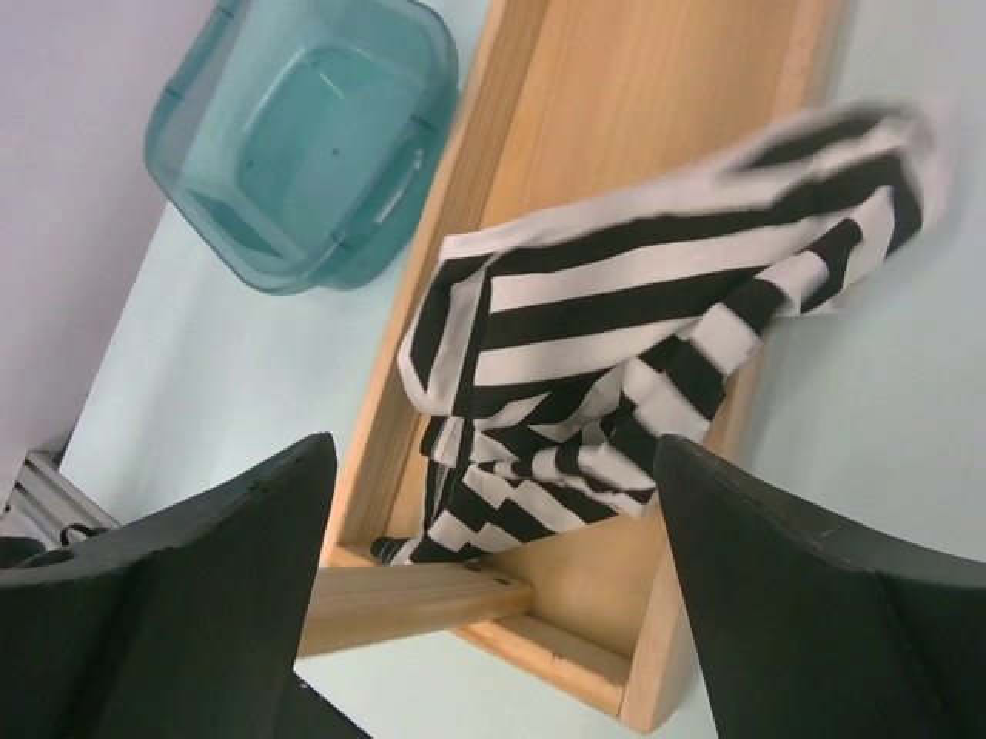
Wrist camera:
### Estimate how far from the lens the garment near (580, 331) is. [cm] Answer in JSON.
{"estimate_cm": 29.7}

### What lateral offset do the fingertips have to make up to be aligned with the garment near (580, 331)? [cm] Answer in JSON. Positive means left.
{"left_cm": -4.1}

